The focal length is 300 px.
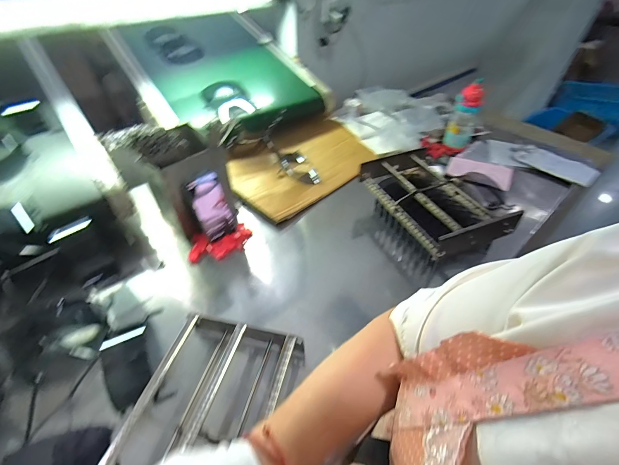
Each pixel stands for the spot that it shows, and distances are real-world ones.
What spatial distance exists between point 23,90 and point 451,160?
129.5cm

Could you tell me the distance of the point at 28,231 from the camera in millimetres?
618

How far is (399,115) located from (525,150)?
44.0 centimetres

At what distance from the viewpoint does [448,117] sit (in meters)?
1.12

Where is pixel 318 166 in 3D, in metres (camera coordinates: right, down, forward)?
(0.029, -0.207, 0.954)

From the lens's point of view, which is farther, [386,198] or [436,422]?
[386,198]

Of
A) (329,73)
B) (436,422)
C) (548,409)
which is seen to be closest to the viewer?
(548,409)

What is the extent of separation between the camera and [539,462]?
167 millimetres

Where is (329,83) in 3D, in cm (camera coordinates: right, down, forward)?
(10.3, -78.4, 159.7)

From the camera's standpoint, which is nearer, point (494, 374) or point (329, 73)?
point (494, 374)

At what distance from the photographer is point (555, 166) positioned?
0.97 metres

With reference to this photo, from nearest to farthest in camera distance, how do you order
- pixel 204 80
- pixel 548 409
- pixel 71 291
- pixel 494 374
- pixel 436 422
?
pixel 548 409 → pixel 494 374 → pixel 436 422 → pixel 71 291 → pixel 204 80

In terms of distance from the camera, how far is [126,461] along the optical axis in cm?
42.3

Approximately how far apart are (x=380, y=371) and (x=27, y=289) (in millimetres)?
616

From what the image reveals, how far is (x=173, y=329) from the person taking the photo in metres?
0.58

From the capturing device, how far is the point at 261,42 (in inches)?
49.11

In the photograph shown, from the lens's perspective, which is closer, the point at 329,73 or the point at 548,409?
the point at 548,409

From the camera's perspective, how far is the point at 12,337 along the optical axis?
0.51m

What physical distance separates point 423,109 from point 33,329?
1.27 m

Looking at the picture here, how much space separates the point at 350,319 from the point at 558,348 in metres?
1.20

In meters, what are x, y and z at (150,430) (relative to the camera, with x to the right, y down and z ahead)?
(-0.239, 0.297, 0.457)

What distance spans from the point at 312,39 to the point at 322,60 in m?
0.15

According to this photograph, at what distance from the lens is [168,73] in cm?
115.2
